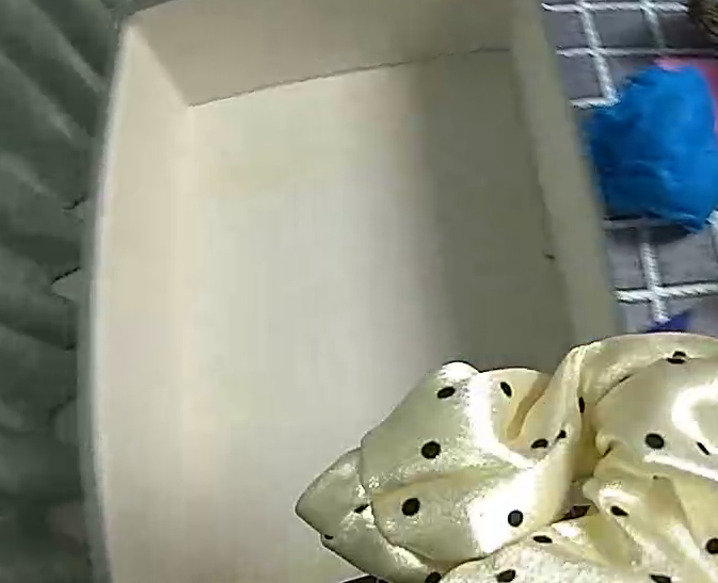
The photo places the cream polka-dot scrunchie at pixel x=564, y=490 at a depth of 7.9 cm.
Judging by eye, the empty white box at pixel x=319, y=298 is 33.3 cm from the camera.
The point at x=685, y=160 sits 27.3 cm from the camera.
Relative to the point at x=366, y=277, the point at x=38, y=354 is further back by 51.7 cm.
The range from the camera to the point at x=347, y=171 is 35.5 cm.
The Euclidean distance from the cream polka-dot scrunchie at pixel x=564, y=490 to the empty white box at pixel x=319, y=298 measures 26.0 cm.
